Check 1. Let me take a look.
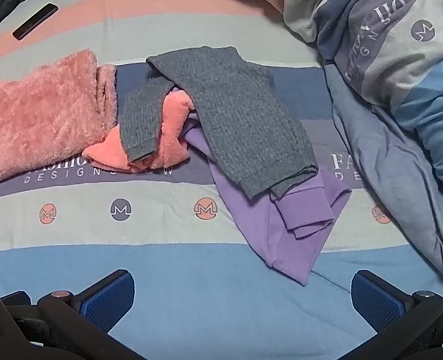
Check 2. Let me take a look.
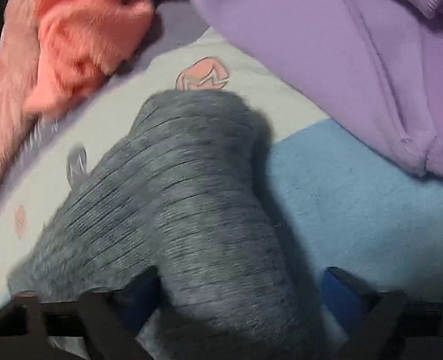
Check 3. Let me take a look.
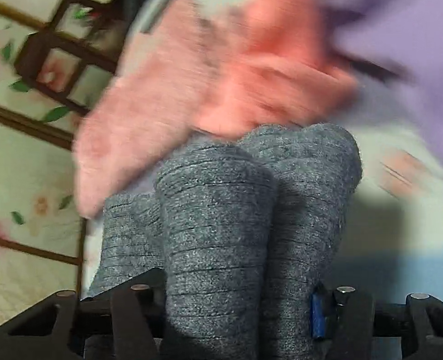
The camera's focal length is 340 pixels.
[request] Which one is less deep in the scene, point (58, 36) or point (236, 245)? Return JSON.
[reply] {"value": "point (236, 245)"}
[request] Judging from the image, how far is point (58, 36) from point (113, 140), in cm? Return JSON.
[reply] {"value_cm": 110.4}
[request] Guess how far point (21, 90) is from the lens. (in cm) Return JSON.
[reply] {"value_cm": 176.2}
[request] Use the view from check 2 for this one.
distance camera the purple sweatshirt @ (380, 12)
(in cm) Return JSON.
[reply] {"value_cm": 13.2}
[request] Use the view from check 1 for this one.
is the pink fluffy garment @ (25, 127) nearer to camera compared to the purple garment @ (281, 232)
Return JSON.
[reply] {"value": false}
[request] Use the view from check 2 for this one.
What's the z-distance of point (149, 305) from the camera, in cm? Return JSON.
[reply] {"value_cm": 11.0}
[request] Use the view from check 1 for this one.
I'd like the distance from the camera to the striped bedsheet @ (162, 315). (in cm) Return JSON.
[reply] {"value_cm": 46.0}
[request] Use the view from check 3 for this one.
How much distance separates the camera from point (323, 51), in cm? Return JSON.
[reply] {"value_cm": 25.5}
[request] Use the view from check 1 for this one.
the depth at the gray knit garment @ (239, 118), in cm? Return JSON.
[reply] {"value_cm": 51.2}
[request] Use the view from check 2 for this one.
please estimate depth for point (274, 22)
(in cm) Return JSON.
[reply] {"value_cm": 15.6}
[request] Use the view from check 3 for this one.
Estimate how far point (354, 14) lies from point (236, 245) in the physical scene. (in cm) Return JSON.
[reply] {"value_cm": 24.9}
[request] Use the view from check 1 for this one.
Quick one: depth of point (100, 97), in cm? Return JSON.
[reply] {"value_cm": 61.1}
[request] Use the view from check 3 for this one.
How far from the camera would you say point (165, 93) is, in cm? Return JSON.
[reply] {"value_cm": 45.4}
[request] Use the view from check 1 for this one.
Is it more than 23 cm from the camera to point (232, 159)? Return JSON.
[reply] {"value": true}
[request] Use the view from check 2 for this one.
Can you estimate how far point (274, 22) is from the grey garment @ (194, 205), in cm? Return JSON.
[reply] {"value_cm": 10.0}
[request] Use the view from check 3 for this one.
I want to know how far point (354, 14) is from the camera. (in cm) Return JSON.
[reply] {"value_cm": 25.1}
